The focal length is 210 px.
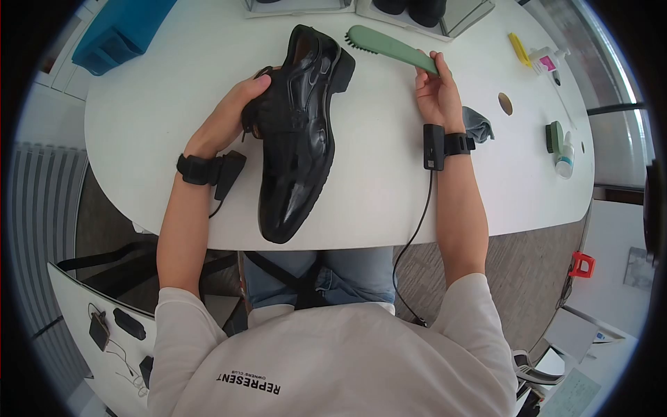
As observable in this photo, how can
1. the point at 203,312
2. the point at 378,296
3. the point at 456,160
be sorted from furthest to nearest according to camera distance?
the point at 378,296 → the point at 456,160 → the point at 203,312

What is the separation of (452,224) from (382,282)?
249 mm

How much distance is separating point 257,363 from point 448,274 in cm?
33.5

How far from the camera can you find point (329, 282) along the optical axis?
46.0 cm

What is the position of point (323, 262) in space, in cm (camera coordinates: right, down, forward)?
(-2.7, 11.9, 50.4)

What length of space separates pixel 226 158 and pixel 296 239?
162 mm

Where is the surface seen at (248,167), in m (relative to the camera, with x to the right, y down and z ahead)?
(-0.128, -0.068, 0.294)

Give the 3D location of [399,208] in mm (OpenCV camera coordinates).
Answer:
(106, -8, 341)

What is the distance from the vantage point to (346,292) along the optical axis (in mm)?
457

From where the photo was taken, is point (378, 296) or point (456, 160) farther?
point (378, 296)

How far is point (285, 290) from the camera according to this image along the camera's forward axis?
0.437 meters

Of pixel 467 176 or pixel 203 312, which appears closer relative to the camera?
pixel 203 312

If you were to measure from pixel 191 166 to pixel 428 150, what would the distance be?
1.083 feet

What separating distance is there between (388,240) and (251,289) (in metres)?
0.332

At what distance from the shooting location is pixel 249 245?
314mm

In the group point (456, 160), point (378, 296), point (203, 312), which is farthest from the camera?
point (378, 296)

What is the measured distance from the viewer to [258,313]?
1.320 ft

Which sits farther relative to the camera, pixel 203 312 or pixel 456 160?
pixel 456 160

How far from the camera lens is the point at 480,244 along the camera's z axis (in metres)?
0.290

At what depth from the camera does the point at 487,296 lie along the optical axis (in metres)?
0.231

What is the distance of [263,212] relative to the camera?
24.1 centimetres

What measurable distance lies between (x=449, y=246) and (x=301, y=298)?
292mm

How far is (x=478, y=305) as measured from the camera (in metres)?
0.226
